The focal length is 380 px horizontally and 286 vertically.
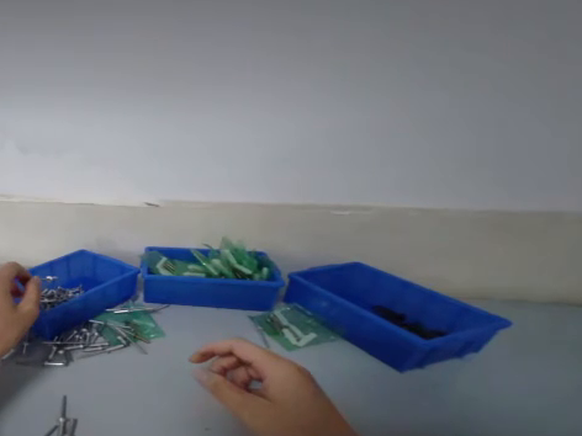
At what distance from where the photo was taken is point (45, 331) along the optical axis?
29.1cm

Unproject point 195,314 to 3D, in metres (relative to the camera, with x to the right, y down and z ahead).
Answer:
(-0.085, 0.134, 0.412)

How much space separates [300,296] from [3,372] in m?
0.321

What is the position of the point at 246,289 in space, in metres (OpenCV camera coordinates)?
(-0.038, 0.099, 0.435)

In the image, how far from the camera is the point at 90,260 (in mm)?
419

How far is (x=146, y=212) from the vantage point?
0.457m

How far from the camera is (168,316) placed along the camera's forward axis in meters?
0.396

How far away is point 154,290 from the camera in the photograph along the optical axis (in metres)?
0.400

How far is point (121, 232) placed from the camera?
1.477 feet

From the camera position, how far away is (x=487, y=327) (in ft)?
1.459

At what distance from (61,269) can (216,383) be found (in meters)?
0.255

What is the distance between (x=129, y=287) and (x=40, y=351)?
140 mm

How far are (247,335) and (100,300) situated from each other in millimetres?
155

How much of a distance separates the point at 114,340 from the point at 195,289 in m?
0.118

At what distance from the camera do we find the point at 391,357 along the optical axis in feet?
1.306

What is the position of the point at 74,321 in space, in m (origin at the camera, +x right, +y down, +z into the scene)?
(-0.188, 0.132, 0.326)

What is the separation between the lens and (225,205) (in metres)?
0.481
